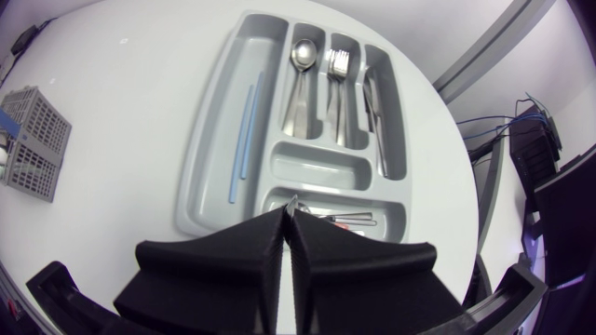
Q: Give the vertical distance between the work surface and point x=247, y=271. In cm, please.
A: ~21.3 cm
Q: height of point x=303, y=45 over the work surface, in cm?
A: ~2.7 cm
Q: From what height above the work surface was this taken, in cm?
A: ~25.9 cm
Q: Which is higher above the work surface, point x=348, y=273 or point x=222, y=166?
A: Point x=348, y=273
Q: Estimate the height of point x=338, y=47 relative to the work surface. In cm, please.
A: ~3.1 cm
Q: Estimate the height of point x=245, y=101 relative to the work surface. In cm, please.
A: ~0.0 cm
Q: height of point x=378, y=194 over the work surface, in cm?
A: ~3.8 cm
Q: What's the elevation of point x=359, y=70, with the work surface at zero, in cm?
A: ~3.9 cm
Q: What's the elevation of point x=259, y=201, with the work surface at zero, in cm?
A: ~3.8 cm
